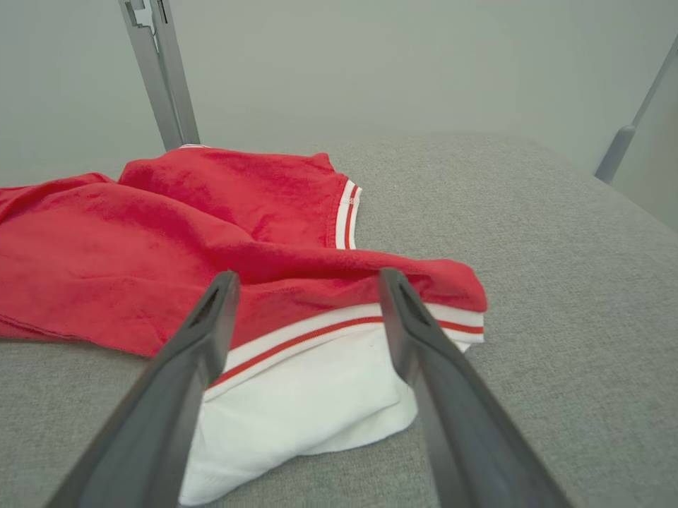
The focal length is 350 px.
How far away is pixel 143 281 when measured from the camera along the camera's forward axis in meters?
0.20

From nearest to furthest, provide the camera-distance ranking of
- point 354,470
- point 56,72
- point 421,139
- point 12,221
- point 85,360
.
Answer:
point 354,470, point 85,360, point 12,221, point 421,139, point 56,72

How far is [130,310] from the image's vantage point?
18.4 cm

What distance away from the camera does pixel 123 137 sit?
0.64m

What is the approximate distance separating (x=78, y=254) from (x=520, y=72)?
0.81 m

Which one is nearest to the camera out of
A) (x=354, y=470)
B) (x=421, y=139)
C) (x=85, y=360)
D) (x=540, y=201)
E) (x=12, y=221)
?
(x=354, y=470)

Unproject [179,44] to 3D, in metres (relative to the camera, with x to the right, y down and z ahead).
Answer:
(-0.276, -0.365, 0.567)

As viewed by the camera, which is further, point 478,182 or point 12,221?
point 478,182

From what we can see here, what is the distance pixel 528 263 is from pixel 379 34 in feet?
1.76

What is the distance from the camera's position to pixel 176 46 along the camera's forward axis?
56.8 centimetres

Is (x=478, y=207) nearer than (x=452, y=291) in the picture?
No

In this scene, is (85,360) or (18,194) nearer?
(85,360)

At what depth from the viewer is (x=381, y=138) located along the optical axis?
446 millimetres

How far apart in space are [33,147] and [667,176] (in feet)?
4.81

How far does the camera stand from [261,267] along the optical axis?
0.656 feet

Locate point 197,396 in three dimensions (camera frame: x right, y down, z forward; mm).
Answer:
(-31, 31, 73)

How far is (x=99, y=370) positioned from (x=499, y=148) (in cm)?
44.7

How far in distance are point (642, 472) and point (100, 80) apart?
813 millimetres

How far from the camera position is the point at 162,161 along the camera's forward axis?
282 mm

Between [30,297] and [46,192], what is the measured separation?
15.7 centimetres

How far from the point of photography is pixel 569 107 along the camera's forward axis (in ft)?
2.58

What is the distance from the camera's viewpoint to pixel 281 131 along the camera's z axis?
0.70 meters

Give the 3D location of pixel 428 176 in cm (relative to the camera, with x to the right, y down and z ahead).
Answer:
(8.8, -7.8, 36.1)
